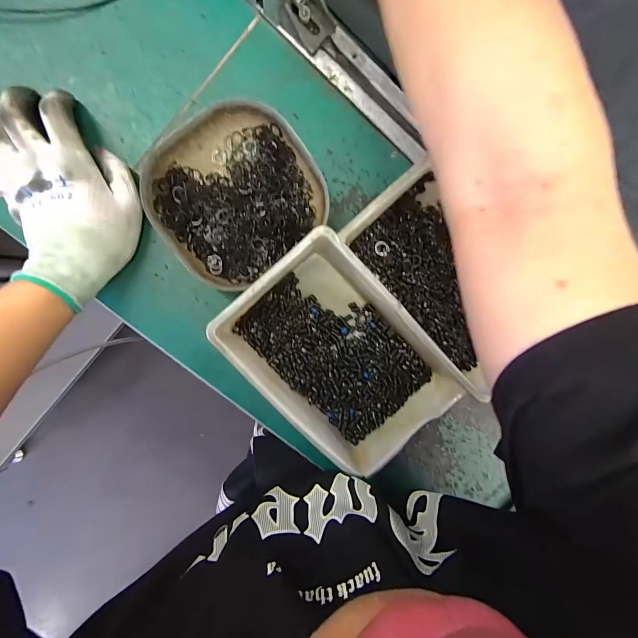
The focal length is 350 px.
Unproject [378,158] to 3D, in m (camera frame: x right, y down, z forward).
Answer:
(0.058, -0.157, 0.338)

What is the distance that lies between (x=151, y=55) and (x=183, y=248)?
0.568 ft

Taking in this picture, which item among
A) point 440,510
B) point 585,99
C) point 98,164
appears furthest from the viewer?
point 98,164

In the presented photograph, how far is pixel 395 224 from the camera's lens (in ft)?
1.095

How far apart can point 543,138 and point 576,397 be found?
12.4 centimetres

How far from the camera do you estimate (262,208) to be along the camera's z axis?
321 mm

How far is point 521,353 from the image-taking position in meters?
0.174

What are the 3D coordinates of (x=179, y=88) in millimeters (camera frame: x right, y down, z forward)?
(-128, -213, 318)

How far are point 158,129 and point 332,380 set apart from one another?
289mm

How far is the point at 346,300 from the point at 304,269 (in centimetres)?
5.2

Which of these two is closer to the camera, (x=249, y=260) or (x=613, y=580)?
(x=613, y=580)

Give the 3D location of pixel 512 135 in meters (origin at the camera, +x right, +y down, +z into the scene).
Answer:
(0.099, -0.094, 0.177)

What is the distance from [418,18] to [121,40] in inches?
10.41

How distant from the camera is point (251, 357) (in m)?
0.323

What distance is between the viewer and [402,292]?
331 mm

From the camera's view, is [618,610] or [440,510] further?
[440,510]

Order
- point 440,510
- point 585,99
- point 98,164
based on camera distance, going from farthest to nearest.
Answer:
point 98,164
point 440,510
point 585,99

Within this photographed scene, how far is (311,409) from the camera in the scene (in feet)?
1.131

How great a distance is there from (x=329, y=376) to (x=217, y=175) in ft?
0.723

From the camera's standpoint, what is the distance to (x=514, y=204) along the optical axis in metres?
0.182

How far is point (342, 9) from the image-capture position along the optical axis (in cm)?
33.5

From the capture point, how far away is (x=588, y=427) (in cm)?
15.0

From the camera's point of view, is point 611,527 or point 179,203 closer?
point 611,527
